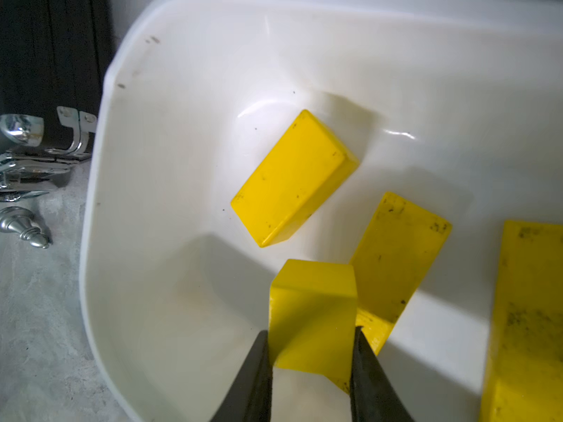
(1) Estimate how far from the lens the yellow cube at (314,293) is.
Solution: about 7.9 centimeters
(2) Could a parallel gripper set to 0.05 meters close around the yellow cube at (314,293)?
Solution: yes
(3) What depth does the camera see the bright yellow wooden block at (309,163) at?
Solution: about 10.7 centimeters
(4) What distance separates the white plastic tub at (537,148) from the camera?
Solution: about 8.6 centimeters
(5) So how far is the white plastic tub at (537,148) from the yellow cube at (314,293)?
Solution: about 9.4 centimeters
